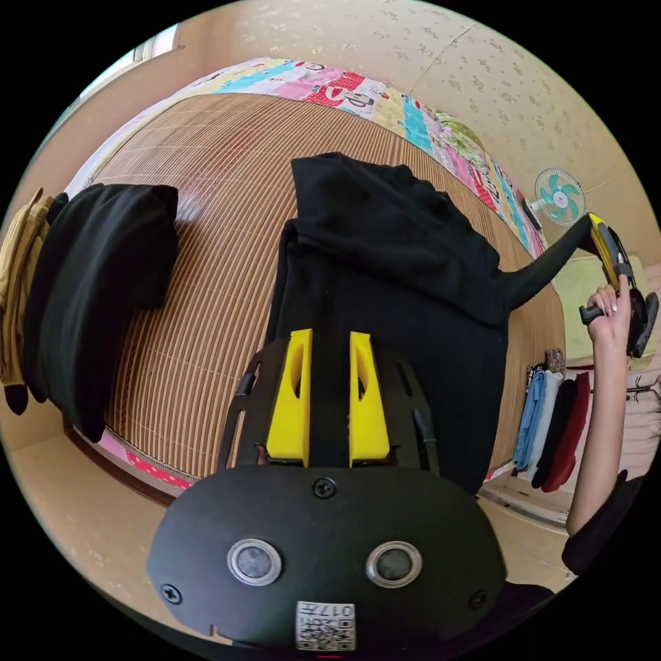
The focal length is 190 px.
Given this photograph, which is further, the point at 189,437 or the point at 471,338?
the point at 471,338

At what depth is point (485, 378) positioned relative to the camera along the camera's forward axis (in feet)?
1.057

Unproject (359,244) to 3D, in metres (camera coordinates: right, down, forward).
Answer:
(0.035, -0.124, 0.244)

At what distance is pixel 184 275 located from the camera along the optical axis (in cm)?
19.1

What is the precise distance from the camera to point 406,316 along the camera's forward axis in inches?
10.68

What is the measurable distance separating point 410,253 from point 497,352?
30.6 centimetres

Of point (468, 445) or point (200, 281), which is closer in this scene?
point (200, 281)

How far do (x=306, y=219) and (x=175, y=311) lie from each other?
0.197 m

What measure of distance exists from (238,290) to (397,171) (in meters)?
0.381

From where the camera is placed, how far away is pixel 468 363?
1.012ft

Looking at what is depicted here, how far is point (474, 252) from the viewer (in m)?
0.357

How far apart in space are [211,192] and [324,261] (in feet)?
0.697

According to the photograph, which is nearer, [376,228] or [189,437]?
[189,437]

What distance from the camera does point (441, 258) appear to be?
0.301m

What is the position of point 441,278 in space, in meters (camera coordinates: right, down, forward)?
(0.185, -0.100, 0.294)

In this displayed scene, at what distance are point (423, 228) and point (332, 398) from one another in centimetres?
33.0

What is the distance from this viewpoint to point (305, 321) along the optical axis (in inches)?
8.77

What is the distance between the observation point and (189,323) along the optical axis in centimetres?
18.9

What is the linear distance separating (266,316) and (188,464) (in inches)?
8.37

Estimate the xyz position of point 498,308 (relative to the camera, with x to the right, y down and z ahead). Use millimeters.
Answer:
(383, -66, 350)

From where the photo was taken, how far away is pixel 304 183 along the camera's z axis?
232mm
